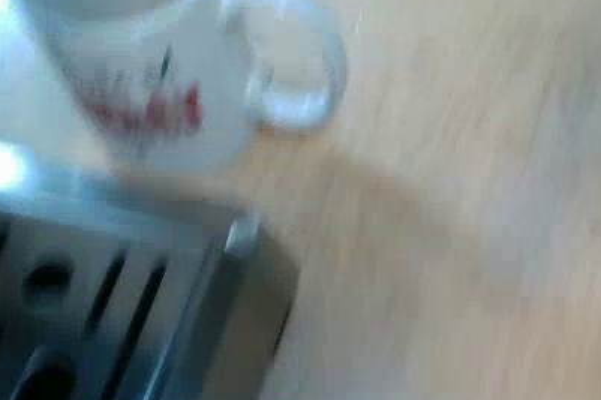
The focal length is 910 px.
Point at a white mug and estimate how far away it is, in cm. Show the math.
Position in the image: (149, 42)
Endpoints: (51, 53), (343, 53)
Size in pixels = 343 - 51 = 292 px
Actual size ≈ 11.3 cm
Depth = focal length × actual size / size in pixels = 910 × 11.3 / 292 = 35.2 cm
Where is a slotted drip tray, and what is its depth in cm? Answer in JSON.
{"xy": [12, 357], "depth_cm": 31.1}
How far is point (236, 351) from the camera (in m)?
0.306
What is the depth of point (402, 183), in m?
0.383
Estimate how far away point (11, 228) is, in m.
0.333
